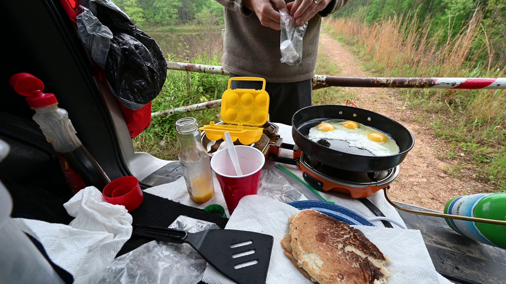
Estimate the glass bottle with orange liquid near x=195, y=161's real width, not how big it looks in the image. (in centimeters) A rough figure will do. Around 5 cm.
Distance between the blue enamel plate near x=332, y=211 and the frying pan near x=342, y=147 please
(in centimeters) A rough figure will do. Around 15 cm.
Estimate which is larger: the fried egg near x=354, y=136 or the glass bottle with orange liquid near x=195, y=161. The fried egg.
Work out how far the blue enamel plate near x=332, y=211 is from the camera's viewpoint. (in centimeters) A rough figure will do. Around 43 cm.
